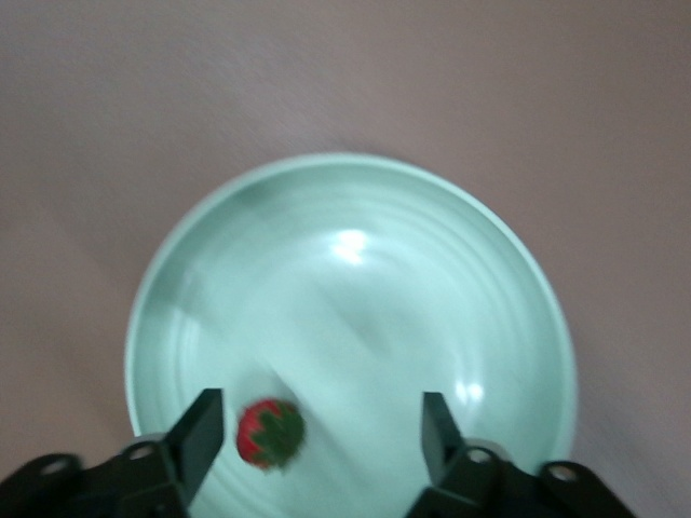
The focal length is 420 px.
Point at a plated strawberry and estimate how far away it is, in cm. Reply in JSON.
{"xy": [271, 435], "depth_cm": 18.8}
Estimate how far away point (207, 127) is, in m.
0.215
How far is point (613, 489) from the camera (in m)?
0.197
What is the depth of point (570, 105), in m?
0.193
